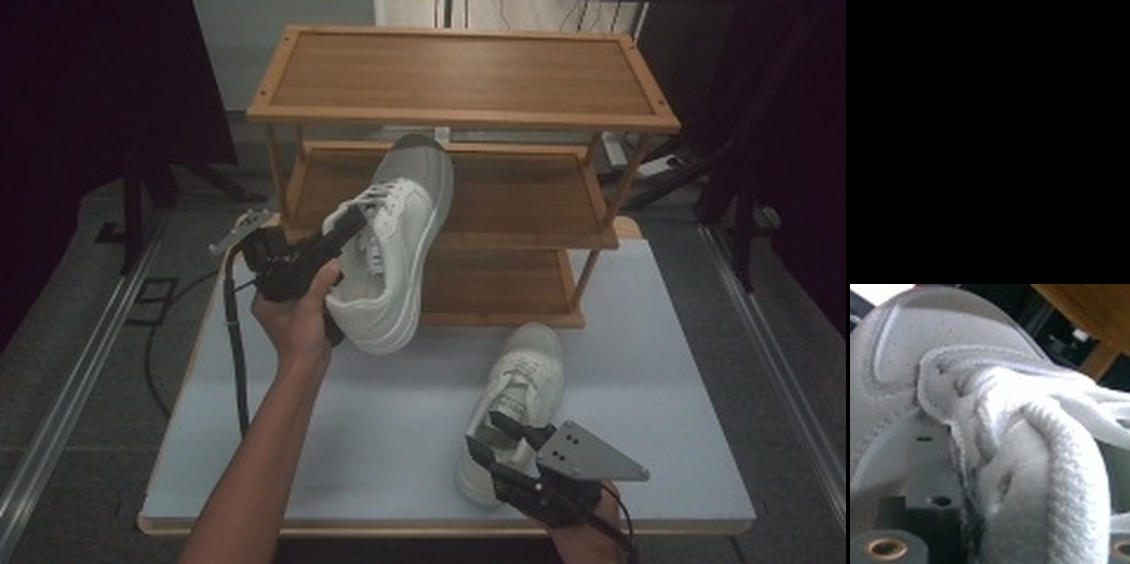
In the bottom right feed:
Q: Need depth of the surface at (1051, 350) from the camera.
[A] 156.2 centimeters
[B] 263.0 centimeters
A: A
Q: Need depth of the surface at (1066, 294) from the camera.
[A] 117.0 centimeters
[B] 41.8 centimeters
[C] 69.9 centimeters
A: B
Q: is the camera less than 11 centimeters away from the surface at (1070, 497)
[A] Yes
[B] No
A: A
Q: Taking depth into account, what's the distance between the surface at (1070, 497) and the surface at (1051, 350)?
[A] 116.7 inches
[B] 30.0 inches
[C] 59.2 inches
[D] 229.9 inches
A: C
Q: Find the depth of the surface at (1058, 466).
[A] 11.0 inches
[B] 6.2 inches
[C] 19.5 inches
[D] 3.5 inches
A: D
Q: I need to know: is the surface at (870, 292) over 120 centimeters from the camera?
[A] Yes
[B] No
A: A
